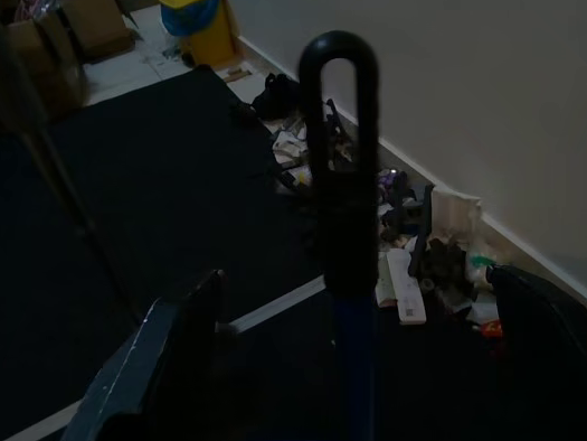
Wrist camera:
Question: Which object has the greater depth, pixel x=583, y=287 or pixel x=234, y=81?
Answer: pixel x=234, y=81

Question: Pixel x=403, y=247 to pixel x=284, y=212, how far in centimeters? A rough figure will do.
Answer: ~28 cm

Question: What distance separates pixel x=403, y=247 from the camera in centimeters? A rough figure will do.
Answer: ~86 cm

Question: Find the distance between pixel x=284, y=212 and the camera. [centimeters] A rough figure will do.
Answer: ~100 cm

